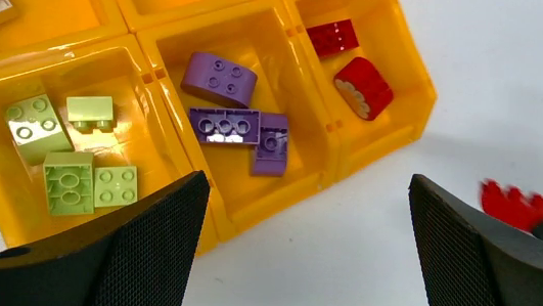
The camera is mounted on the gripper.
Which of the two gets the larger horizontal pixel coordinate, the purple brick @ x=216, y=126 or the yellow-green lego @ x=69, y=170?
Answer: the purple brick
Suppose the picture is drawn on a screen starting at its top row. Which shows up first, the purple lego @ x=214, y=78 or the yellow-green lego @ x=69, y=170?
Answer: the purple lego
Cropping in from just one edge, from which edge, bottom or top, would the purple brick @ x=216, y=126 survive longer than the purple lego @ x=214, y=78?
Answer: top
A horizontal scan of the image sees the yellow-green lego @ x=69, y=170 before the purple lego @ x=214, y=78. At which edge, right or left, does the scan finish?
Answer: right
